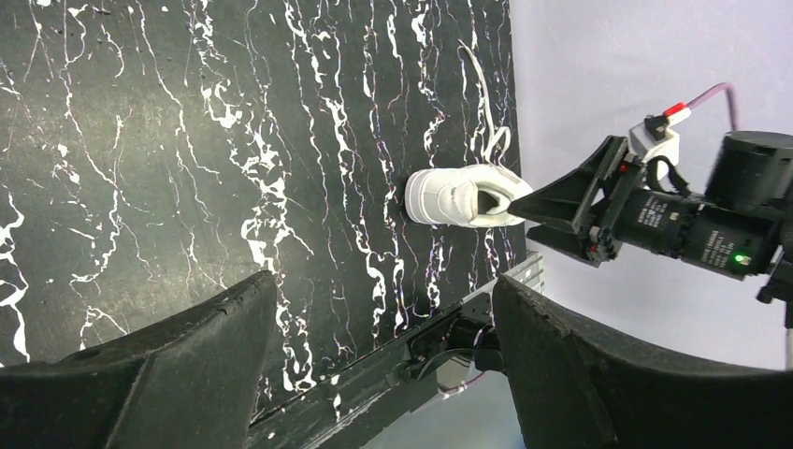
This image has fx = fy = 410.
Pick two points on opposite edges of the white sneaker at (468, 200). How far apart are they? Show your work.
Actual size ≈ 8.0 cm
Opposite edges: (468, 166), (468, 226)
Apparent size = 226 - 166 = 60 px
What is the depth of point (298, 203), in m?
0.451
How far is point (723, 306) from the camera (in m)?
0.621
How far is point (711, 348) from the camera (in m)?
0.651
